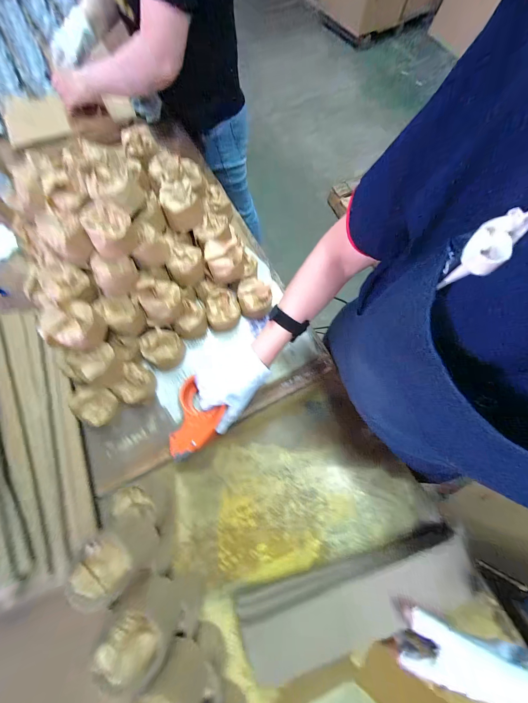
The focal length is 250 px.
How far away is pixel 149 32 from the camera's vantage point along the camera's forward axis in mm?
532

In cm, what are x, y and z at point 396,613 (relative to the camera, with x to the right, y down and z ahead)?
(18.6, 36.9, 34.9)

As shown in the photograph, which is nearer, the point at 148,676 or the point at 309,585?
the point at 148,676

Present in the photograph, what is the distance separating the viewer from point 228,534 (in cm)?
44.1

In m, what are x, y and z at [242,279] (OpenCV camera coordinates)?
(-0.046, -0.158, 0.543)

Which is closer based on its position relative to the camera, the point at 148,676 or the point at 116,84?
the point at 148,676

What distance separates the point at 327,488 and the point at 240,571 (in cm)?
20.3

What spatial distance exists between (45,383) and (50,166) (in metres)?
0.45

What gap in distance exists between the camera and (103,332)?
46.4 cm

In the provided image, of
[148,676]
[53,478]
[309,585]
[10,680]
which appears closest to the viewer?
[148,676]

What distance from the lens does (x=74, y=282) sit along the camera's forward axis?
1.437 ft

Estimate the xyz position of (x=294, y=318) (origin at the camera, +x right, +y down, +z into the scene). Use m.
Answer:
(0.049, -0.053, 0.399)

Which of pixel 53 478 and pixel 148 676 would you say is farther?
pixel 53 478

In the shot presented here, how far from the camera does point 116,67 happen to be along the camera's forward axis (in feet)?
1.93

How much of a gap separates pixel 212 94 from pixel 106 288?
0.88m

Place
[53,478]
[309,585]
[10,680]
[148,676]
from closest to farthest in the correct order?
1. [148,676]
2. [309,585]
3. [53,478]
4. [10,680]

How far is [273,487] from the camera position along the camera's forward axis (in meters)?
0.46

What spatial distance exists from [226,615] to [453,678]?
317 millimetres

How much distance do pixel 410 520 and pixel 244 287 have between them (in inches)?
21.17

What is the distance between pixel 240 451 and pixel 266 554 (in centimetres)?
17.5

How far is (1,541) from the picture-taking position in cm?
34.8

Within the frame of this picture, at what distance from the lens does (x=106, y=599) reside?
0.32 metres

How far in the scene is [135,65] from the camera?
0.59 metres
